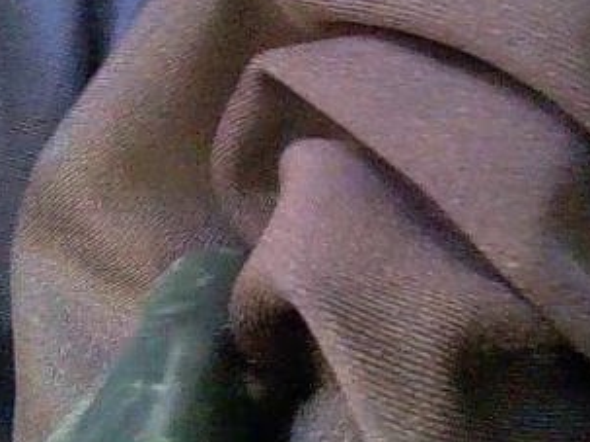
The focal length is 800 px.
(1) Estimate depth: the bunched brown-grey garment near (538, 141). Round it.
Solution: 7 centimeters
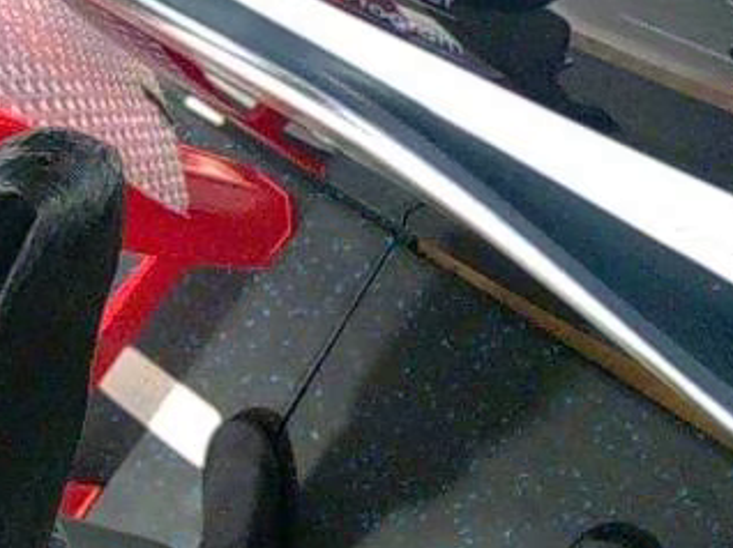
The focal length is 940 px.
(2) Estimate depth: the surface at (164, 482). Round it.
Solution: 76 centimeters
